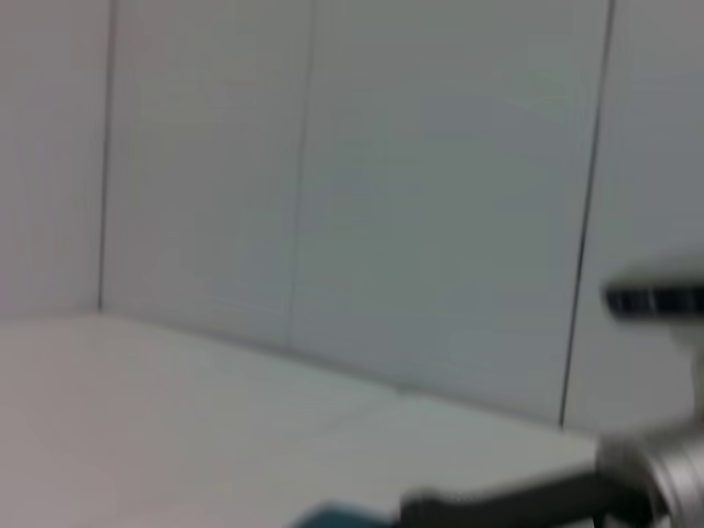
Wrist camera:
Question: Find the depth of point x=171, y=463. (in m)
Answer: Its depth is about 0.559 m.

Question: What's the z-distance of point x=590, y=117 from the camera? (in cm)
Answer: Close to 71.1 cm.

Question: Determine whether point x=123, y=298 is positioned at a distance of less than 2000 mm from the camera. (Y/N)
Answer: Y

